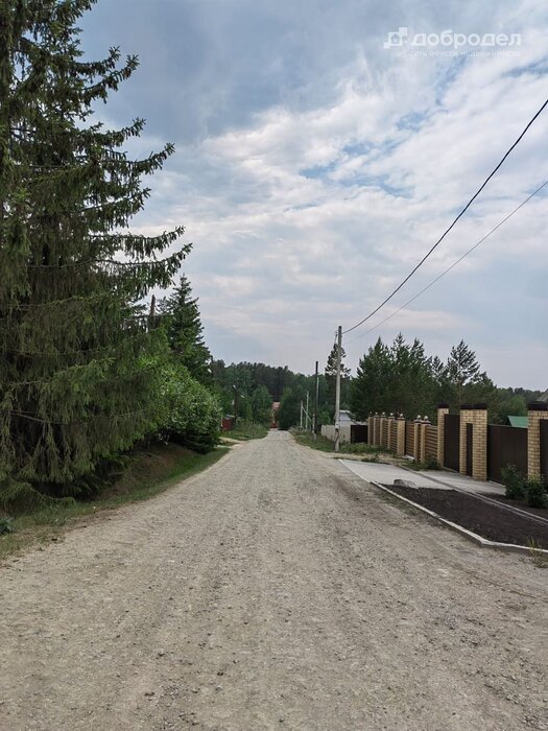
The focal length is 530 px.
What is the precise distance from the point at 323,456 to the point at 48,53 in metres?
20.8

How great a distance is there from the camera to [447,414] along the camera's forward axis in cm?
2039

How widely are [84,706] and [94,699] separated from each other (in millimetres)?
75

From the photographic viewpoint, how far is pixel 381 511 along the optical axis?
30.7 ft

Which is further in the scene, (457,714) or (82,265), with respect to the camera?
(82,265)

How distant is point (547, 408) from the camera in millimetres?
12781

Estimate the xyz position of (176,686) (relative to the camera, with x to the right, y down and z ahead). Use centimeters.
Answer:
(-55, 183, 304)

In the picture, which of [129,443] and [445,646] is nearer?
[445,646]

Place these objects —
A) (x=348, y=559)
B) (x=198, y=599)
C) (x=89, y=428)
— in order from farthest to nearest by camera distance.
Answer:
(x=89, y=428), (x=348, y=559), (x=198, y=599)

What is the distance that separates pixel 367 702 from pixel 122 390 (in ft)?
23.7

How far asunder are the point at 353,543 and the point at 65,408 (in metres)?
4.78

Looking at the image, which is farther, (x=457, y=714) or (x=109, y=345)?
(x=109, y=345)

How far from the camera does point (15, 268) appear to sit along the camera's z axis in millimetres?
7312

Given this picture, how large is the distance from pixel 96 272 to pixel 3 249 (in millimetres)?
2636

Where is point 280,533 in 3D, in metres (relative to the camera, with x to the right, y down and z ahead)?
(0.09, 2.28, 7.27)

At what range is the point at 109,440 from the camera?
9.23 m

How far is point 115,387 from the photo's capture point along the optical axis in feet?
30.1

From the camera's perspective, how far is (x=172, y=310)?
33.1 feet

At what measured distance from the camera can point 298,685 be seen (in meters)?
3.07

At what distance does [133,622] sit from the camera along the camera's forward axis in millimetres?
3941

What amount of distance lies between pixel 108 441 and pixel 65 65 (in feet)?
21.1

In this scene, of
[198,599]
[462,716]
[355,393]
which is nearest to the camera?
[462,716]

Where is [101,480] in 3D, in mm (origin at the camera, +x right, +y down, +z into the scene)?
(-3791, 2539, 11750)
